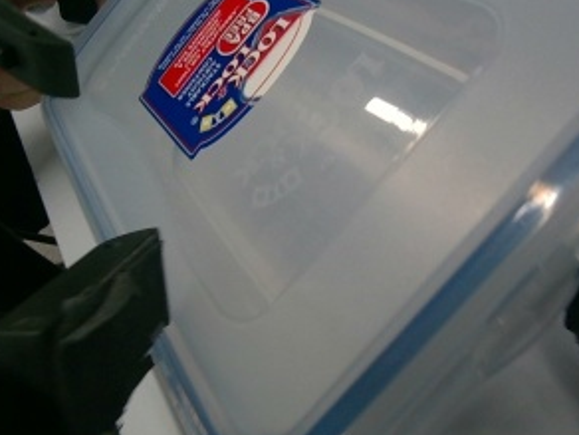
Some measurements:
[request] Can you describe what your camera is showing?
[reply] A clear plastic storage box with a blue seal and a Lock & Lock sticker on its lid is seen up close, with dark gripper fingers at the left.
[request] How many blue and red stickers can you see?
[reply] There is one blue and red sticker.
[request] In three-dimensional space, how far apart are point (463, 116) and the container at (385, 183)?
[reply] Approximately 0.019 m.
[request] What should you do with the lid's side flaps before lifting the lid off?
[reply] Unclip them first.
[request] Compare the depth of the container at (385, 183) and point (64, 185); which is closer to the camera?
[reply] The container at (385, 183).
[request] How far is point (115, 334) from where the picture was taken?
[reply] Approximately 0.070 m.
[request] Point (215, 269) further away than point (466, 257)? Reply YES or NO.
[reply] YES.
